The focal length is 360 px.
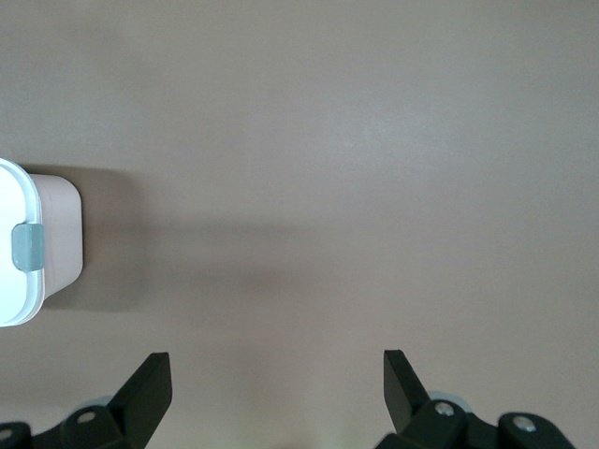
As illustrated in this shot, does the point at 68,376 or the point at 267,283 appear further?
the point at 68,376

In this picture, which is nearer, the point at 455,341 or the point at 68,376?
the point at 455,341

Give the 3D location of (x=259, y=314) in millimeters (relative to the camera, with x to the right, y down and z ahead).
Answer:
(-75, 159, 649)

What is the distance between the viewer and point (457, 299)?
627 mm

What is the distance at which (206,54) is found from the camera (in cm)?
58.9

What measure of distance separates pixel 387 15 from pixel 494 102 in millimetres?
219

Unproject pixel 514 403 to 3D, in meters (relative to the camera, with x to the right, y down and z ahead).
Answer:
(0.384, 0.321, 0.648)

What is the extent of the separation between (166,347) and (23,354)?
28.1 centimetres

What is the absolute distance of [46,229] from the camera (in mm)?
518

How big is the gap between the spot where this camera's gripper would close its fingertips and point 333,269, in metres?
0.472

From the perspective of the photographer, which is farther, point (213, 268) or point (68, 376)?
point (68, 376)

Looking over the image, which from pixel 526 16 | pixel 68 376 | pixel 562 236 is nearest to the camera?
pixel 526 16

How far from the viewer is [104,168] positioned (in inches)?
24.61

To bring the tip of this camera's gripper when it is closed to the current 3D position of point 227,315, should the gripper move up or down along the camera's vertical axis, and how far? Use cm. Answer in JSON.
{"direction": "down", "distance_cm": 10.2}

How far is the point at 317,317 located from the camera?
645 millimetres

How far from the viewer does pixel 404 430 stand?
0.328 feet

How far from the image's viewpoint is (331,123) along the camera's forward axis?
59.5 cm

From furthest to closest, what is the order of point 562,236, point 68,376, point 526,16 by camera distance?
1. point 68,376
2. point 562,236
3. point 526,16

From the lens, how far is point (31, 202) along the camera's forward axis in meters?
0.490

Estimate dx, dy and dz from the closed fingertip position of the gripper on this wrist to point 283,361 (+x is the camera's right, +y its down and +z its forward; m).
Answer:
(-0.023, 0.188, 0.496)

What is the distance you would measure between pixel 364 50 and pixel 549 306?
1.751 feet

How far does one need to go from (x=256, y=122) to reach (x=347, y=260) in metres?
0.280

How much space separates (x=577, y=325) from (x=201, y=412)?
696 millimetres

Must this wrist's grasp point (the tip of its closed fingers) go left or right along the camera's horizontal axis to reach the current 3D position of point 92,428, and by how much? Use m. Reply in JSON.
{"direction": "left", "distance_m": 0.047}

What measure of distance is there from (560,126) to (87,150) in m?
0.788

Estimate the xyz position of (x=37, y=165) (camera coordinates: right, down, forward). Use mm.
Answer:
(-464, -107, 630)

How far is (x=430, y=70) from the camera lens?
57.4 cm
